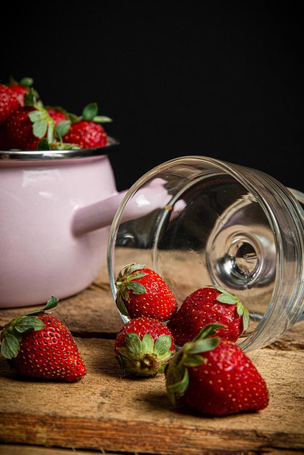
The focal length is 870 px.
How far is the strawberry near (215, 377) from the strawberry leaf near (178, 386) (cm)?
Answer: 1.6 cm
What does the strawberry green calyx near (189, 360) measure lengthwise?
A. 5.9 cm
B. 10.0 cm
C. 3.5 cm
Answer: C
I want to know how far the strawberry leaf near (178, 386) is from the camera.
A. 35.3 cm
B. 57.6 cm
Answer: A
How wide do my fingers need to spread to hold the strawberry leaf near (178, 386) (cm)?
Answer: 0.7 cm
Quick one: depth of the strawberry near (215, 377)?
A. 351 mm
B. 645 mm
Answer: A
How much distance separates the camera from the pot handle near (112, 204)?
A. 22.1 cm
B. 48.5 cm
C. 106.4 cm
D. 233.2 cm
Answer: B
